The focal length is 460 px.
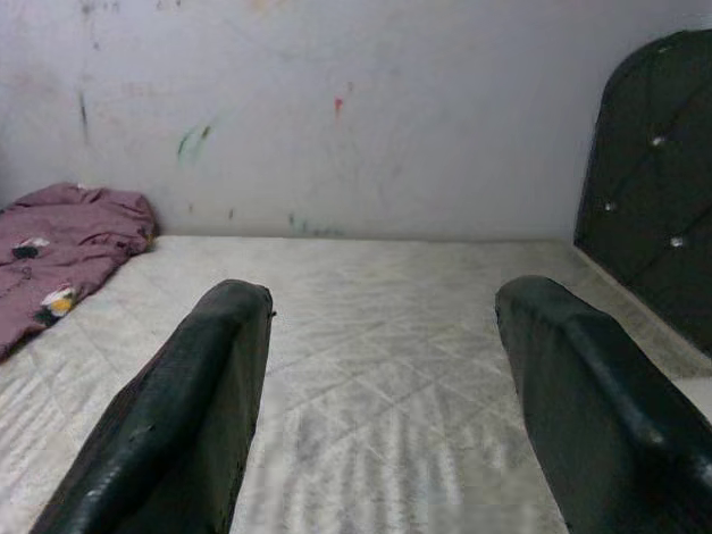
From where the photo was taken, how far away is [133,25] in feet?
3.904

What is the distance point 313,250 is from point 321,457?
71.5 cm

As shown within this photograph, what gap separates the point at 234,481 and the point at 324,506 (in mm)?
543

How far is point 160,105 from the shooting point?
4.138 feet

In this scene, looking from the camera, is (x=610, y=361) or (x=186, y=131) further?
(x=186, y=131)

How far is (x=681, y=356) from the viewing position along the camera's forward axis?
840mm

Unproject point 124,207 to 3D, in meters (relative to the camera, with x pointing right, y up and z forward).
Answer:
(-0.649, 0.167, 1.290)

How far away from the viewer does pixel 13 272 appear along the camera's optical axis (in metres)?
1.058

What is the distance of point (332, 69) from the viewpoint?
120.7cm

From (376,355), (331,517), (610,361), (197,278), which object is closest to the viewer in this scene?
(610,361)

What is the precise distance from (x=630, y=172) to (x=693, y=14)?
0.429 metres

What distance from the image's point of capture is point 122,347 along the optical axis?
0.854 metres

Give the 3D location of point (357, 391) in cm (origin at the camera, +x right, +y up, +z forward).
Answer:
(0.2, -20.1, 74.9)

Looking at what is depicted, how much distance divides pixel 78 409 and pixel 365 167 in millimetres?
895

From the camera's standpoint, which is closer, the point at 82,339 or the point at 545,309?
the point at 545,309

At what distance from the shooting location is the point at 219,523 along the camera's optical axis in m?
0.071

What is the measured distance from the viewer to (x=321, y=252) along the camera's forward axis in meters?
1.262

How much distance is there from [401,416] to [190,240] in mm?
892

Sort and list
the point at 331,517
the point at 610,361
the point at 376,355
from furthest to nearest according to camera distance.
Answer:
the point at 376,355
the point at 331,517
the point at 610,361

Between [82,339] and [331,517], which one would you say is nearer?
[331,517]

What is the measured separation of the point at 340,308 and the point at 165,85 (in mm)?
796

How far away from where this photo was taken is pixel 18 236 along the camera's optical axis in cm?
116.2

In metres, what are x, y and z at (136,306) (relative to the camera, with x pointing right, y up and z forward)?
(-0.471, -0.084, 0.992)
